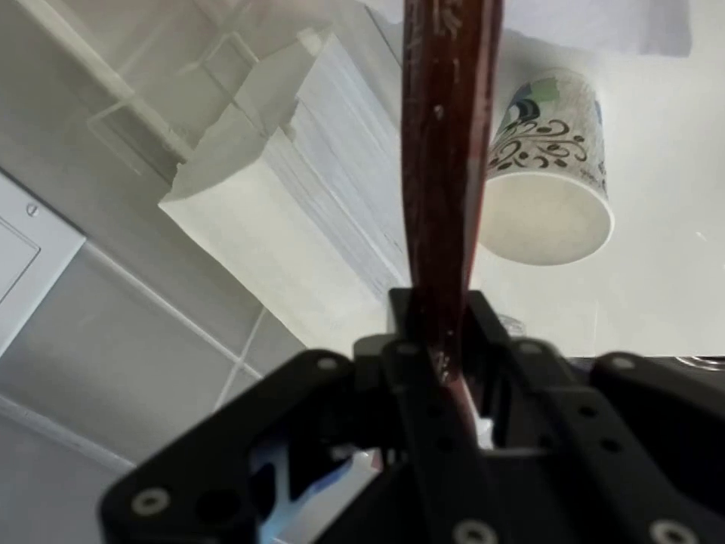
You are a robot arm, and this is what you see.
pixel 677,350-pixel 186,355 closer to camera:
pixel 186,355
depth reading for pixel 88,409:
34 centimeters
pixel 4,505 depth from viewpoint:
30 centimeters
